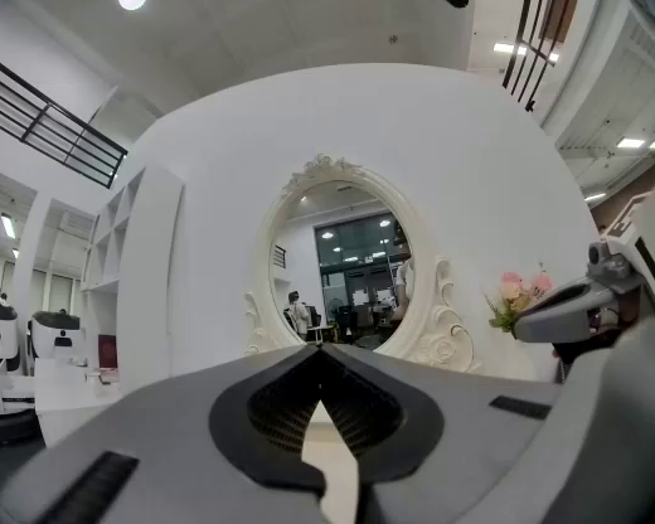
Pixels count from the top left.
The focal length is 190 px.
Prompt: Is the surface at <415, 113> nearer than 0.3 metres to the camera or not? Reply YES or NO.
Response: NO

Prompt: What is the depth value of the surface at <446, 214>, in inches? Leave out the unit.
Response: 20.6

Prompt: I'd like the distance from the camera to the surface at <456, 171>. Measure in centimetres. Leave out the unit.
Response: 54.3

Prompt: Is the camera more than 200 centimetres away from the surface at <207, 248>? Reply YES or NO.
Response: NO

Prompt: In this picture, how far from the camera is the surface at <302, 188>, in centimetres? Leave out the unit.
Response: 64.6

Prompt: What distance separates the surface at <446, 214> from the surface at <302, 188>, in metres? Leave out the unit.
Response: 0.488

